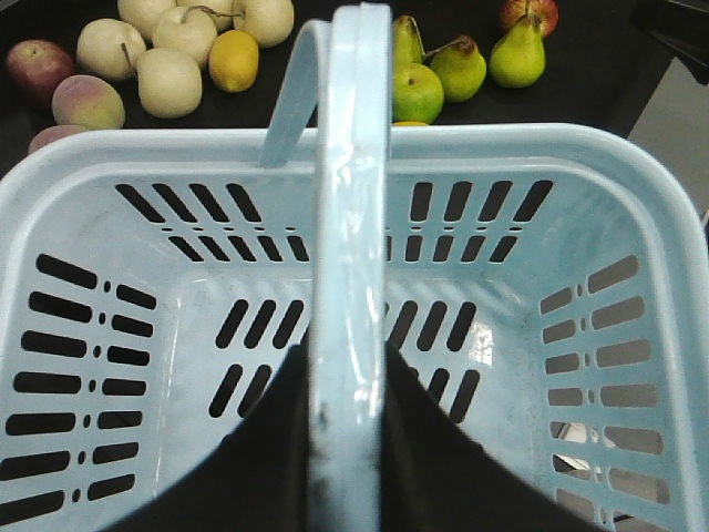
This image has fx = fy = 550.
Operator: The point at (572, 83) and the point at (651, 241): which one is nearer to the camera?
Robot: point at (651, 241)
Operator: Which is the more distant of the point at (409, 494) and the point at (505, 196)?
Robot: point at (505, 196)
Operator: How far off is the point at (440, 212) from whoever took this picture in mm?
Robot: 265
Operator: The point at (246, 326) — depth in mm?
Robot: 341
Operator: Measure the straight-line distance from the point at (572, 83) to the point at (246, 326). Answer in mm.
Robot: 594
